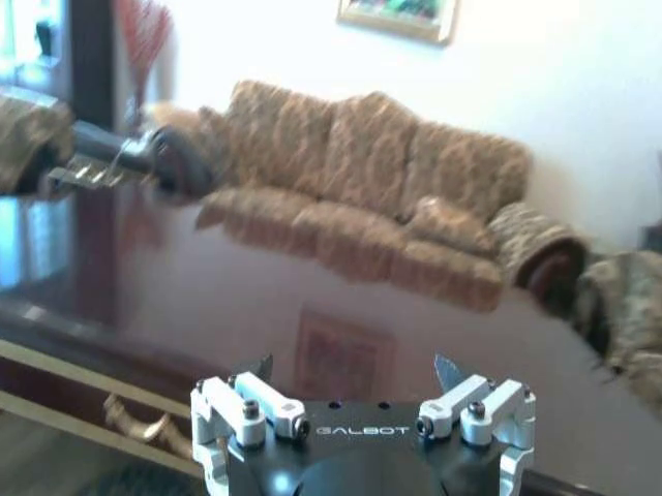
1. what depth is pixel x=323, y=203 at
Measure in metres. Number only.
2.2
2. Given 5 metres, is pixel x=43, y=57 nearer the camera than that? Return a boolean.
true
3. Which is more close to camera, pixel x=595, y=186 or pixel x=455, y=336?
pixel x=455, y=336
